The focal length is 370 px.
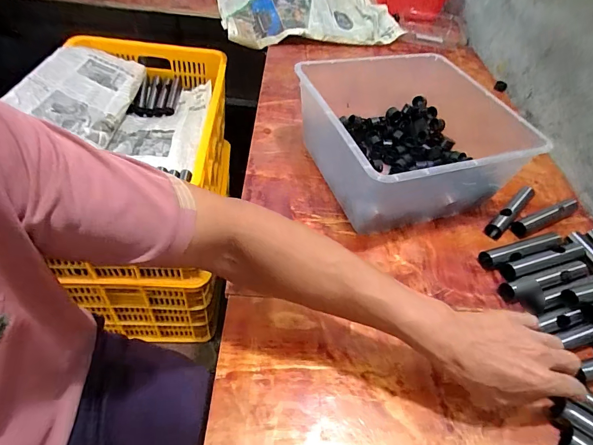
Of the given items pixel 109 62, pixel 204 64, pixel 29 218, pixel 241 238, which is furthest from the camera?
pixel 204 64

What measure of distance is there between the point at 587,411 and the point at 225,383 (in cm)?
39.1

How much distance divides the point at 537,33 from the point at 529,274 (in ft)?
2.01

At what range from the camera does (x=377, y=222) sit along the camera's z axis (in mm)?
539

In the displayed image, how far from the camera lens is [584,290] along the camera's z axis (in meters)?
0.48

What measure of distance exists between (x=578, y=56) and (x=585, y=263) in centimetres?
43.0

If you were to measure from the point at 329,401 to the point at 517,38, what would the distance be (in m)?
0.95

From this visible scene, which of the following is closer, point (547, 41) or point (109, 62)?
point (547, 41)

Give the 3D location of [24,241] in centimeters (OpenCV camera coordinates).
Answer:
(-16.9, 1.2, 22.9)

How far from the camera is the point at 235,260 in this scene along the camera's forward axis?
0.34 m

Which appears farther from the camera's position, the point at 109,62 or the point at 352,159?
the point at 109,62

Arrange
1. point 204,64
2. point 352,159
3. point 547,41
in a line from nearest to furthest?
point 352,159
point 547,41
point 204,64

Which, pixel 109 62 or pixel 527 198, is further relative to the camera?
pixel 109 62

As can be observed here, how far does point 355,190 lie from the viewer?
513 millimetres

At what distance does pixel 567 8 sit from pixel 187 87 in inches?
36.70

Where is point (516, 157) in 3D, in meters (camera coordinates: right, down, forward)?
(0.294, -0.086, 0.494)

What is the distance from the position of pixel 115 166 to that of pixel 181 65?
0.94m

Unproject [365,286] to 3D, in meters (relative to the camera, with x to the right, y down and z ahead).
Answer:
(0.065, 0.060, 0.347)

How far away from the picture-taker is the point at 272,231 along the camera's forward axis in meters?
0.34

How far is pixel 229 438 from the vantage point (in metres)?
0.37

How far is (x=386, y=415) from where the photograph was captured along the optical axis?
0.40 metres

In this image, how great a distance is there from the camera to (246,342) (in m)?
0.44

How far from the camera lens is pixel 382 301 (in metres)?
0.35
